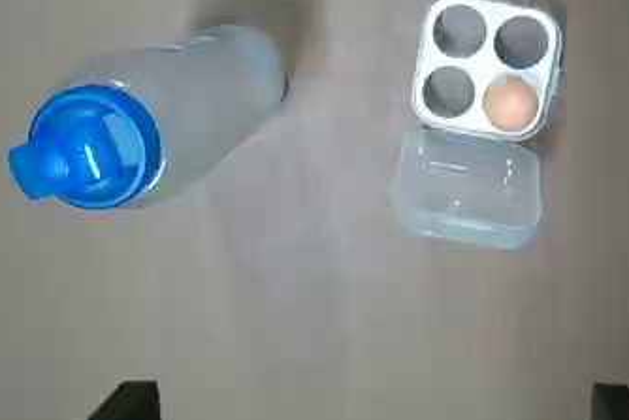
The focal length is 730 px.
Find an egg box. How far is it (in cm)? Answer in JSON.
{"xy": [462, 42], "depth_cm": 56.7}
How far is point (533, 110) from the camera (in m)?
0.549
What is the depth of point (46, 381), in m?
0.676
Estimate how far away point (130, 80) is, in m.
0.382
